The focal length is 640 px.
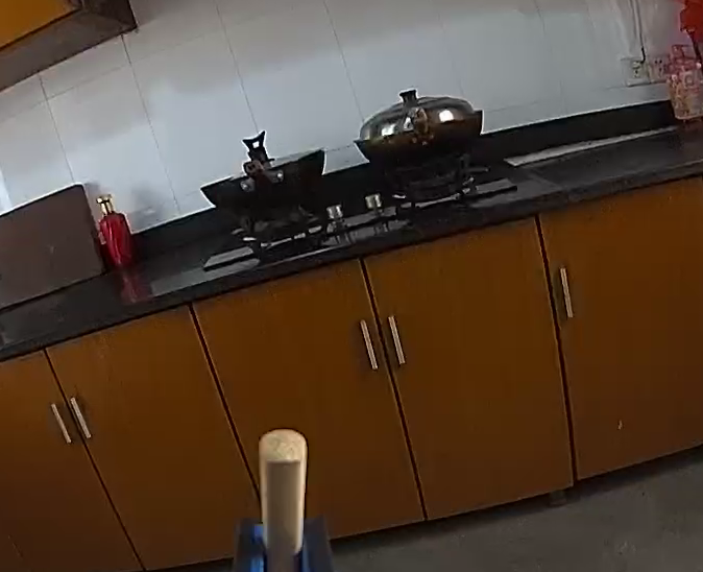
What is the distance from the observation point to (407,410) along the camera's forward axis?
4.524 feet

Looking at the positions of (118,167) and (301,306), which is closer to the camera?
(301,306)

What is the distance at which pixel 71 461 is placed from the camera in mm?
1419

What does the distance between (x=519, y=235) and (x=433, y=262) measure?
0.188 meters

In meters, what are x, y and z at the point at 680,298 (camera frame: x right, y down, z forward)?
(0.735, 0.004, 1.300)

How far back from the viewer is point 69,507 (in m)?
1.457

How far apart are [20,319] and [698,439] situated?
71.01 inches

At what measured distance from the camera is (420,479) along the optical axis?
1.427 meters

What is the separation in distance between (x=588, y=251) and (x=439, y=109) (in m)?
0.453

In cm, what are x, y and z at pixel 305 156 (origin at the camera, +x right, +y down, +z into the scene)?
(-10.2, -30.1, 146.2)

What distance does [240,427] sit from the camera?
4.561 feet

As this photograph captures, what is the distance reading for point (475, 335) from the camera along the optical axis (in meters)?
1.332

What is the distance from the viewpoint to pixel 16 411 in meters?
1.386

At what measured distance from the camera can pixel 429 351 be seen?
134.2 centimetres

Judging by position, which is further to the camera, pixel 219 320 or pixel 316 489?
pixel 316 489

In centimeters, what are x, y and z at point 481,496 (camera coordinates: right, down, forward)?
(31.5, 48.7, 144.1)

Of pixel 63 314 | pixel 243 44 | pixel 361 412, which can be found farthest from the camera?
pixel 243 44

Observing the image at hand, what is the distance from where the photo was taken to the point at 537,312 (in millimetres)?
1317

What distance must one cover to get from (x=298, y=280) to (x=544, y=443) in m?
0.670

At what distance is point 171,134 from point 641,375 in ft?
4.618

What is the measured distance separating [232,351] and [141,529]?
1.830ft

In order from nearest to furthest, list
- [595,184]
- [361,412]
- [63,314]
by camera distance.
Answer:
1. [595,184]
2. [361,412]
3. [63,314]

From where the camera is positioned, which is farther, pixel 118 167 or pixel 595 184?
pixel 118 167
